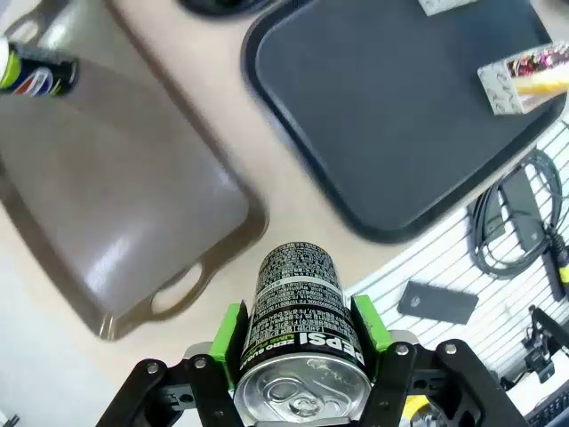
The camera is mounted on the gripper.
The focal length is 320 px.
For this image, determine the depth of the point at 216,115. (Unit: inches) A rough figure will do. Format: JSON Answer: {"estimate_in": 12}
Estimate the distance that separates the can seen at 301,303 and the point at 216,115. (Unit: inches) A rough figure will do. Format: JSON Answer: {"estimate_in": 9}
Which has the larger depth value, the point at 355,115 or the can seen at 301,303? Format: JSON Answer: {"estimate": "point at 355,115"}
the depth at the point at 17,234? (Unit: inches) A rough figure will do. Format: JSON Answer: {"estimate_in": 13}
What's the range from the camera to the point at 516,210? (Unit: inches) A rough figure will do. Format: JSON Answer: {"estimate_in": 18}
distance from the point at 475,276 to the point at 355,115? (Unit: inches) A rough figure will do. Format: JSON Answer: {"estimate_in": 16}
